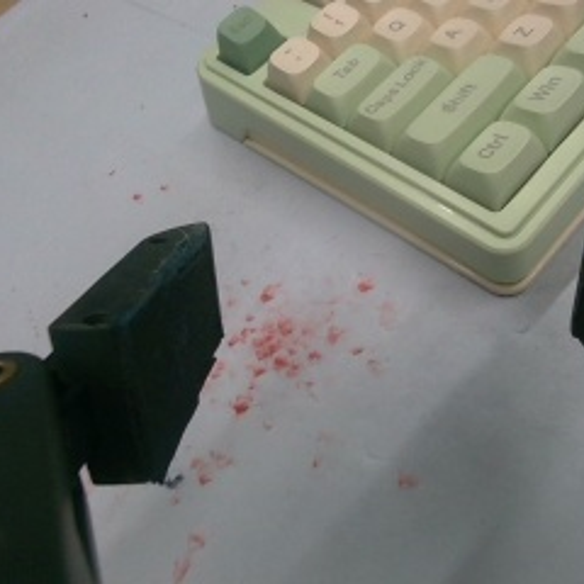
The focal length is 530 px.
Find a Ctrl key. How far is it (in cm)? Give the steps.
Position in the image: (500, 159)
Edges: (469, 196), (526, 130)
Span in the image = sqrt((526 - 469)^2 + (196 - 130)^2) = 87 px
Real span: about 2.2 cm
Distance from the camera = focal length * real span / span in the image = 530 * 2.2 / 87 = 13.4 cm
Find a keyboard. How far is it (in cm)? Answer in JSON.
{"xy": [465, 113], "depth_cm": 14.3}
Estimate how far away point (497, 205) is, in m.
0.135
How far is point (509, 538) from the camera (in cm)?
11.7
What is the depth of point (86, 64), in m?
0.274
